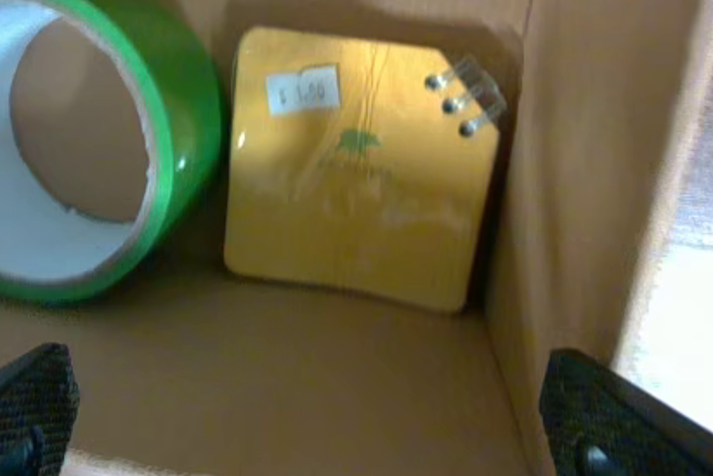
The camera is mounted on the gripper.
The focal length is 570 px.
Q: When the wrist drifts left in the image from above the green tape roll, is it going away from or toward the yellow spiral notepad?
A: Away from
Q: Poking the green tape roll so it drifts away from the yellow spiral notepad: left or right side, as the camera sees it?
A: Right
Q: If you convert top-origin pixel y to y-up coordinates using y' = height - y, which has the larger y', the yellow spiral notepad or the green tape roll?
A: The yellow spiral notepad
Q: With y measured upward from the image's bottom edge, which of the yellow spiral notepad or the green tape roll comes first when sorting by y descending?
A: The yellow spiral notepad
